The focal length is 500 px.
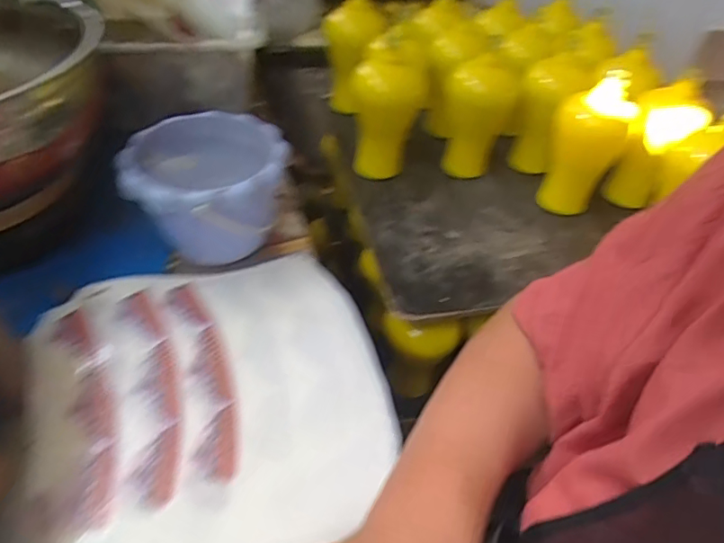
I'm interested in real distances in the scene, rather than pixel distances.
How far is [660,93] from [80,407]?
787 millimetres

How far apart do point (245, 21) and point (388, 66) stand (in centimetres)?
21.6

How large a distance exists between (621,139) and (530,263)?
0.228 metres

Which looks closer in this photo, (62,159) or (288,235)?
(62,159)

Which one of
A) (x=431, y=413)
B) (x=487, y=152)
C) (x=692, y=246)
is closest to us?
(x=692, y=246)

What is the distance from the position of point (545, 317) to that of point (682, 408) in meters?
0.130

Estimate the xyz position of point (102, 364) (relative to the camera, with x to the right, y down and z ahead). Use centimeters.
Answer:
(-22.6, 8.1, 44.0)

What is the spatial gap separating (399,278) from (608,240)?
0.383 meters

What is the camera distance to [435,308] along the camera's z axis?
62.1 cm

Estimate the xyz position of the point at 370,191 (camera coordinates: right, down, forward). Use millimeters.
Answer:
(13, -124, 785)

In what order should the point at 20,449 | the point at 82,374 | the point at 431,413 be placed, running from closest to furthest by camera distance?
the point at 431,413, the point at 20,449, the point at 82,374

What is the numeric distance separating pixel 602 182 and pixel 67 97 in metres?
0.727

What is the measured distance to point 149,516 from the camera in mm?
362

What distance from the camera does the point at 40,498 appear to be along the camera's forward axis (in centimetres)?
36.0

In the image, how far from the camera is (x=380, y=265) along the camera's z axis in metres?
0.681

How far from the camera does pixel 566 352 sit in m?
0.301

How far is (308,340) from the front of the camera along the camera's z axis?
484mm

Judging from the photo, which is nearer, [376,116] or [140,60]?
[140,60]

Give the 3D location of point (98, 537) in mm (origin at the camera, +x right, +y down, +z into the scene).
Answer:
(-183, 185, 350)

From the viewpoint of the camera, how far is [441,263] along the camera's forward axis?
0.681 metres

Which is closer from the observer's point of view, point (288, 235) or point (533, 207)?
point (288, 235)

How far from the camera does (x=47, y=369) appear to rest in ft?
1.422

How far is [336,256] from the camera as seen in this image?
1.096 metres
